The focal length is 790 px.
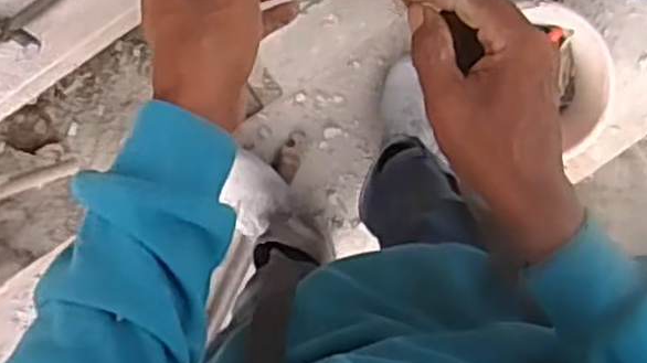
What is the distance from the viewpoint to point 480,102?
1.230ft

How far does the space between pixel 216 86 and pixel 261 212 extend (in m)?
0.85

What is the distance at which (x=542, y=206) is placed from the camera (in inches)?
14.74

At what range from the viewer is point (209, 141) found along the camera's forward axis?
0.41 m

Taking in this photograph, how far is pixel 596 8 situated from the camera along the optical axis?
122.1 cm

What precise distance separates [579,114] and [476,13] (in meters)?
0.82

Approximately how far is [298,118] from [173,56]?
901 mm

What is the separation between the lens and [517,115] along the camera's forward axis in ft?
1.22

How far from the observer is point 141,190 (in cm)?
38.6

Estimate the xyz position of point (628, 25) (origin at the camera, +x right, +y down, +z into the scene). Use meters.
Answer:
(0.498, -0.253, 1.219)

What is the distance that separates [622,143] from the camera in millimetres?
1269

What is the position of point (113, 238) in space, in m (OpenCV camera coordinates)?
(-0.093, 0.024, 0.381)

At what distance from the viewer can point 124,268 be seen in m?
0.38

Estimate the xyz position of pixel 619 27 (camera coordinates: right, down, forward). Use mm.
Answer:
(485, -252, 1225)

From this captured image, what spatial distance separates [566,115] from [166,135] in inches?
35.61

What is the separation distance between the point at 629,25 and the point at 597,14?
0.06 m

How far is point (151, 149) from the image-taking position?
0.39 metres
